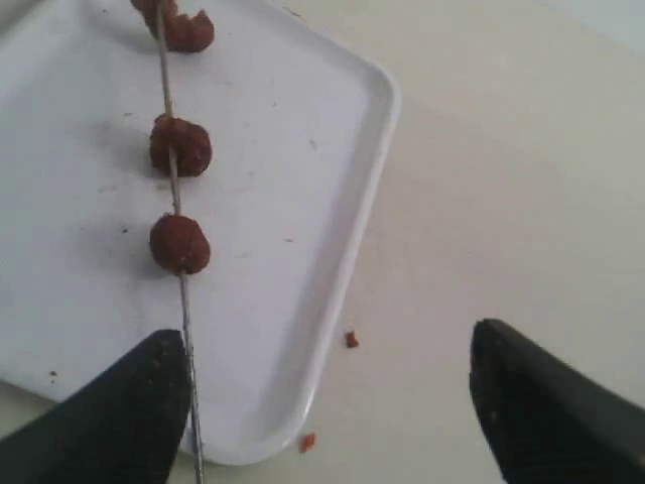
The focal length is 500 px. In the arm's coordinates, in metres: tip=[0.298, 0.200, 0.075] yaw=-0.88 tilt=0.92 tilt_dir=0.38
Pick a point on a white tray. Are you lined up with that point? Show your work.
White tray: pixel (282, 151)
Spot straight below the gripper: (226, 415)
Offset right in the image ≈ 0.018 m
Offset up in the image ≈ 0.137 m
Image right, in the arm's axes = (cos(yaw), sin(yaw)) = (cos(-0.88), sin(-0.88)) = (0.637, -0.771)
Image up, in the arm's axes = (-sin(yaw), cos(yaw)) = (0.771, 0.637)
Move = offset right · image right + offset up · image up = 0.018 · (0.637, -0.771) + 0.137 · (0.771, 0.637) = (0.117, 0.073) m
New position = tip + move = (0.298, 0.200) + (0.117, 0.073) = (0.415, 0.273) m
Distance to move = √(0.117² + 0.073²) = 0.138 m
Lined up (within 0.02 m)? 0.138 ≥ 0.02, so no
